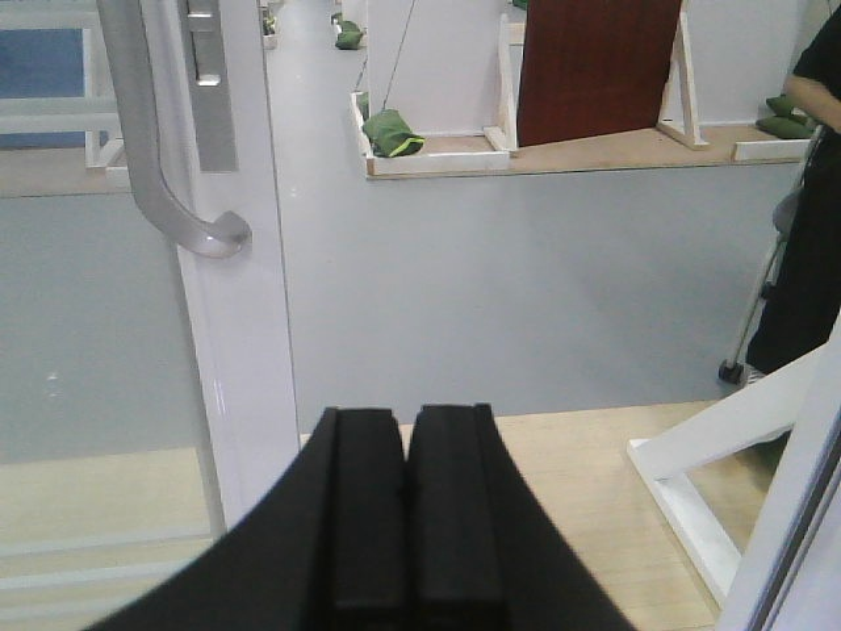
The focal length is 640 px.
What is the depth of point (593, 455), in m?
1.32
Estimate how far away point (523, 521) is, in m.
0.08
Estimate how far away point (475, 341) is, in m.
1.69
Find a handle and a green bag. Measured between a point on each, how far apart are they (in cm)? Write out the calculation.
Handle: pixel (217, 239), depth ~ 46.0 cm
Green bag: pixel (386, 130), depth ~ 272.2 cm
Difference across the image ~ 63.0 cm
Depth difference = 272.2 - 46.0 = 226.2 cm
Total distance = sqrt(difference across the image**2 + depth difference**2) = sqrt(63.0**2 + 226.2**2) = 234.8 cm
